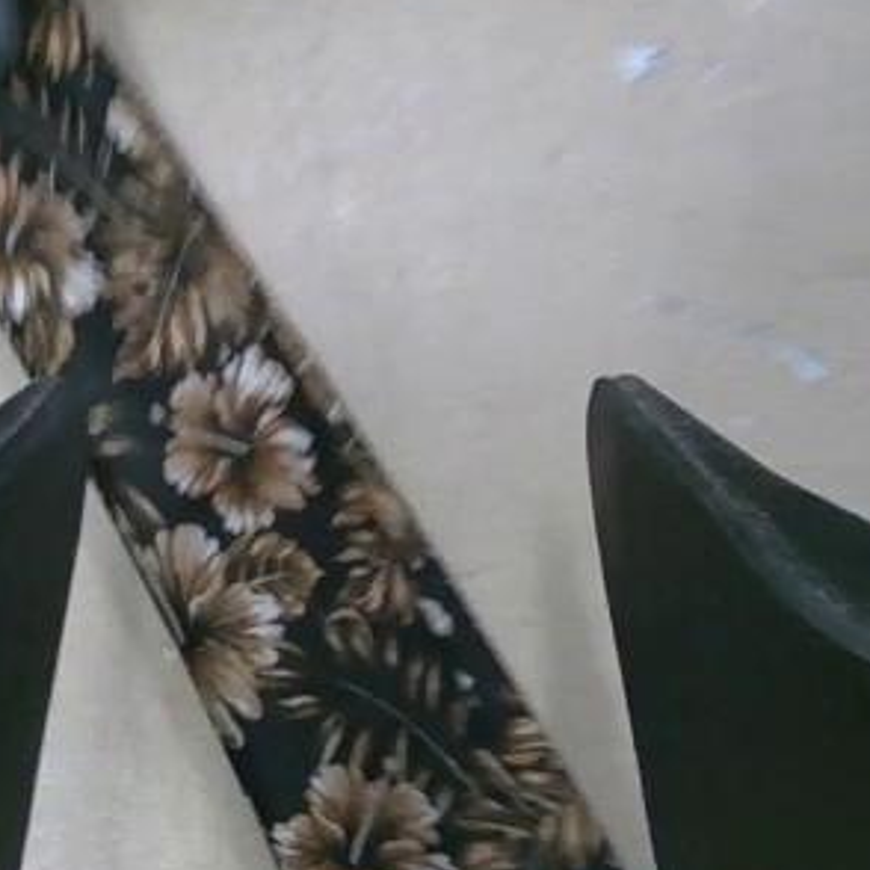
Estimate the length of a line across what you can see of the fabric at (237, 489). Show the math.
True span ≈ 3.7 cm
Edges: (131, 547), (355, 426)
Span in pixels = √((355 − 131)² + (547 − 426)²) = 255 px
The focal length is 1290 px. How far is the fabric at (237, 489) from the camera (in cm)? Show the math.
Distance = focal length × true span / span in pixels = 1290 × 3.7 / 255 = 18.7 cm
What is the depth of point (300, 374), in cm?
19.3
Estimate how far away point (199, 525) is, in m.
0.185
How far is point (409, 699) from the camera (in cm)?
17.8
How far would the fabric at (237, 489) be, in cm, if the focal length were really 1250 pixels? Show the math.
Distance = focal length × true span / span in pixels = 1250 × 3.7 / 255 = 18.1 cm
